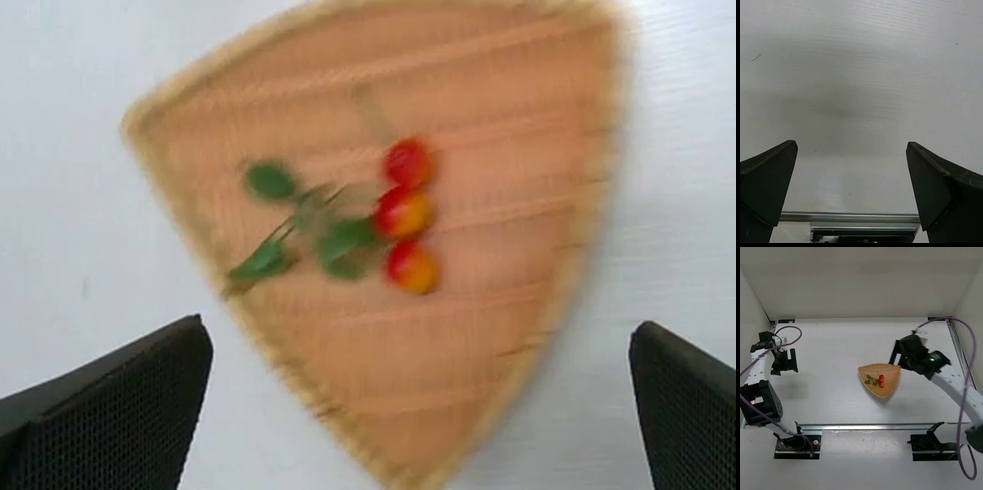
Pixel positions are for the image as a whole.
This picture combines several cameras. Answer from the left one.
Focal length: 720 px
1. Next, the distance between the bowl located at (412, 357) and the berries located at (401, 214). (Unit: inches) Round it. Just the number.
3
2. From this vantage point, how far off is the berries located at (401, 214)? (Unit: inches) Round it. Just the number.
14
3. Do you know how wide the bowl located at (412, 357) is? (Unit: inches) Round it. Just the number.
9
